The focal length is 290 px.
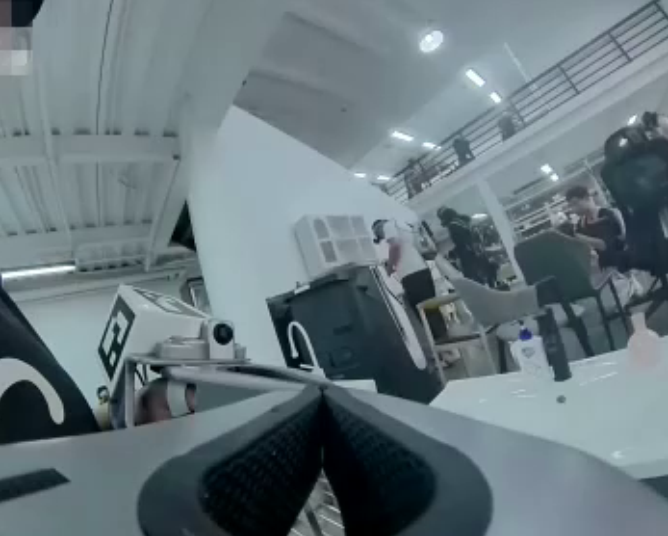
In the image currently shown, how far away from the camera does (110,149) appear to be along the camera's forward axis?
1.727 metres

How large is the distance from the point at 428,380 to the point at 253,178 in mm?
2459

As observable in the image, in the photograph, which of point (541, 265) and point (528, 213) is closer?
point (541, 265)

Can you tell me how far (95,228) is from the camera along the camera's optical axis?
2.723 meters

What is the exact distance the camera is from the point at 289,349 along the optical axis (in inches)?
72.29

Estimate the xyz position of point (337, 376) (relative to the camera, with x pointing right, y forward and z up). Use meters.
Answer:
(0.024, 1.609, -0.617)

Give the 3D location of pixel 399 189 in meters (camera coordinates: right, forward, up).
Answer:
(1.632, 6.944, 1.915)

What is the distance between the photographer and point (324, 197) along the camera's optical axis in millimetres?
3608

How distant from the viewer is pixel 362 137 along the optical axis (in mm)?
6762

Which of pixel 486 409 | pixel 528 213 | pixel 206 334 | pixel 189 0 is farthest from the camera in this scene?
pixel 528 213

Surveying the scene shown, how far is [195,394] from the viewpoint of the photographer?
158mm

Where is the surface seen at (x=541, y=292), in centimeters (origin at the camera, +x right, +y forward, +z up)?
(86.6, 107.8, -11.2)

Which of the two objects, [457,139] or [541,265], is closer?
[541,265]

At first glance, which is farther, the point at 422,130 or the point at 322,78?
the point at 422,130

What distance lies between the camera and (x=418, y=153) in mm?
6988

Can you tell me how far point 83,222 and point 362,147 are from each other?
614.5 cm

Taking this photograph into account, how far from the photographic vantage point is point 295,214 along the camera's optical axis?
3.154 meters

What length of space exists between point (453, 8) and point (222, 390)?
6.782m

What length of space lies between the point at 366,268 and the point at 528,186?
19.370 feet

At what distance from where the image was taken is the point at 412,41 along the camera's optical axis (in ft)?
15.726

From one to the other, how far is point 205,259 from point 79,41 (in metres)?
1.516

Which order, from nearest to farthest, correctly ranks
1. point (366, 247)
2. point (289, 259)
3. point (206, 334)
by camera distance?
1. point (206, 334)
2. point (289, 259)
3. point (366, 247)

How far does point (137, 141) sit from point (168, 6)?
111.0 centimetres
